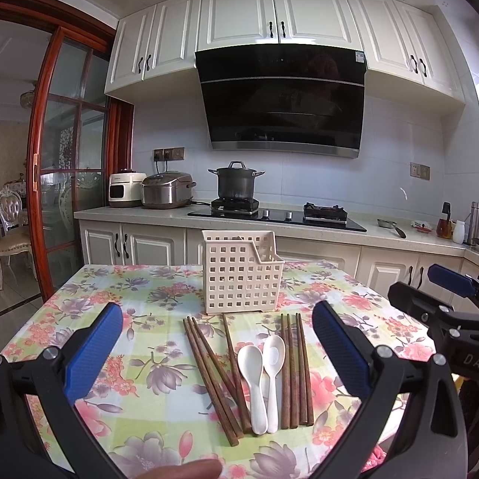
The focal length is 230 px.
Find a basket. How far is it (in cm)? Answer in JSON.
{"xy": [241, 272], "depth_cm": 40.5}
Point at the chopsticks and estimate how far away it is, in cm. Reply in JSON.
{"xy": [220, 370], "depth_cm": 27.8}
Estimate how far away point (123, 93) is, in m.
1.307
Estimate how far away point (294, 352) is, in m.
0.312
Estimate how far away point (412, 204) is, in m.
1.093
